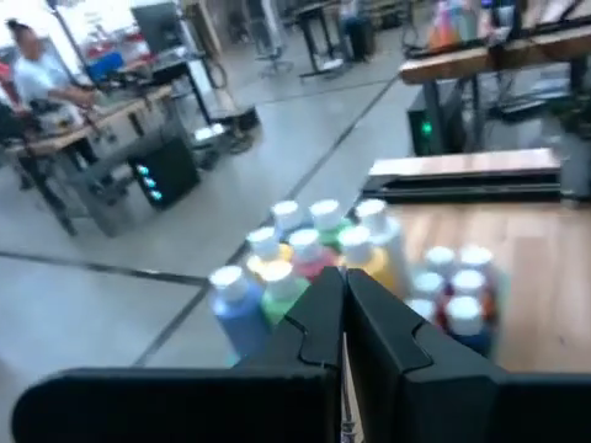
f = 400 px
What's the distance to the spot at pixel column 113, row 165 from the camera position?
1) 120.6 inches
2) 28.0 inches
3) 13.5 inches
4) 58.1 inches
1

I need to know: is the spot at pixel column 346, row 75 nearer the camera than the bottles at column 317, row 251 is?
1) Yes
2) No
2

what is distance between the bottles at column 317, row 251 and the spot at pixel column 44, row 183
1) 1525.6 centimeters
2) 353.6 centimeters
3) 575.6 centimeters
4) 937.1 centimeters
2

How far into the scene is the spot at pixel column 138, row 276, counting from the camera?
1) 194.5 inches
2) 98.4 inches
2

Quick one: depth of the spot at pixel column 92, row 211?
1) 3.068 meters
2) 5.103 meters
1

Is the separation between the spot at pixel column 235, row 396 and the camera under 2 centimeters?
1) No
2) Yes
1

